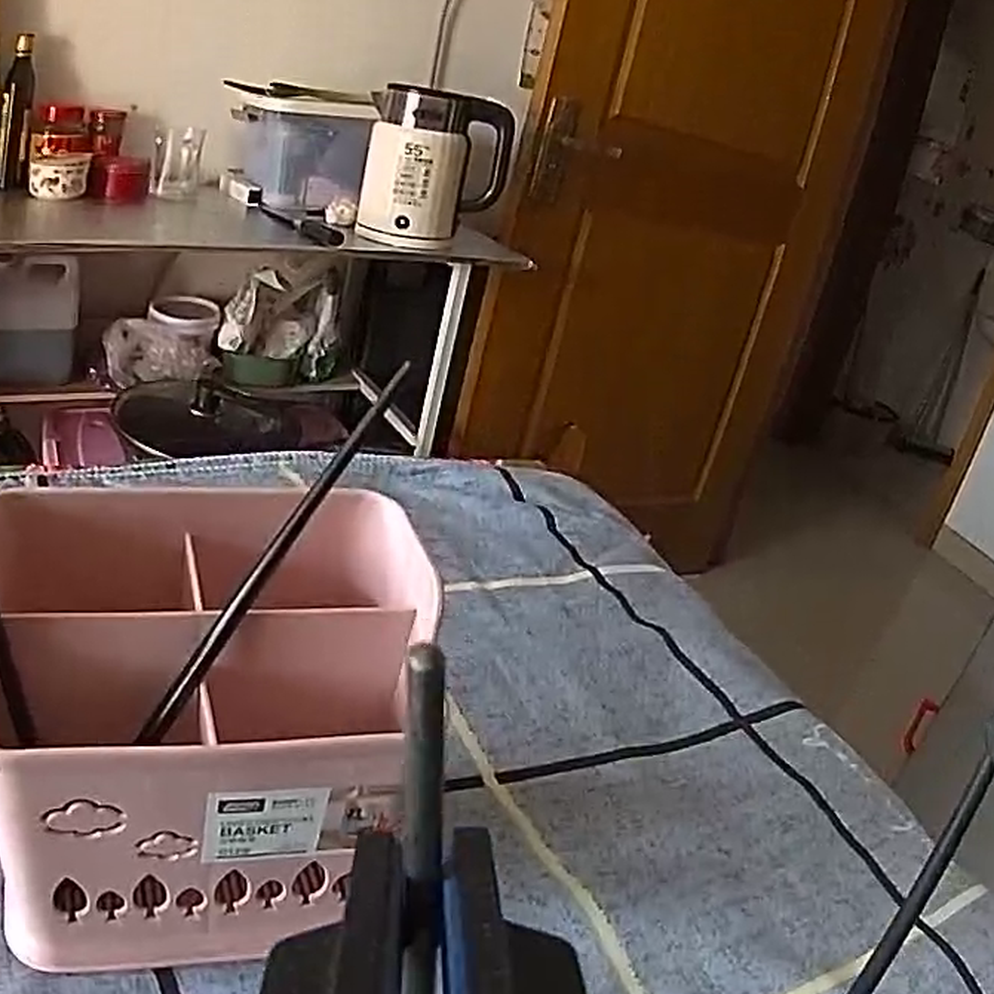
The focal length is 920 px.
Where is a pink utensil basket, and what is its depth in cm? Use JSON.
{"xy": [209, 843], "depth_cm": 27.8}
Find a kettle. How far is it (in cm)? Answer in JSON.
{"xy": [416, 159], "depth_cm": 116.2}
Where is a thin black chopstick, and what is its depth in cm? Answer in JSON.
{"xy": [293, 528], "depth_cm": 27.6}
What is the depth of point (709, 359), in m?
1.747
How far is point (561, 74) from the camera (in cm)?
125.1
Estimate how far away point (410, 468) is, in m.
0.652
